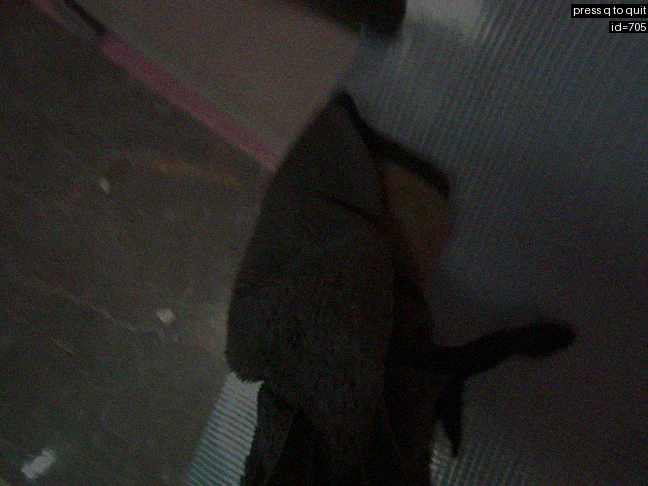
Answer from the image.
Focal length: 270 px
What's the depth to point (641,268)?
Approximately 0.106 m.

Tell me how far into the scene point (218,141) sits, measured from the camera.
That's 0.149 m.

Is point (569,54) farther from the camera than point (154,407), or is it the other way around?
The farther one is point (154,407).

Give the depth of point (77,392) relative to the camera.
I'd estimate 0.157 m.

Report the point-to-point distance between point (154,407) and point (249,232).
My estimate is 0.098 m.

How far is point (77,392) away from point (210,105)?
I'd say 0.163 m.

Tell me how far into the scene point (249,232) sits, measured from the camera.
Point (249,232) sits about 0.144 m away.

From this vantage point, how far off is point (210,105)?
I'd estimate 0.151 m.

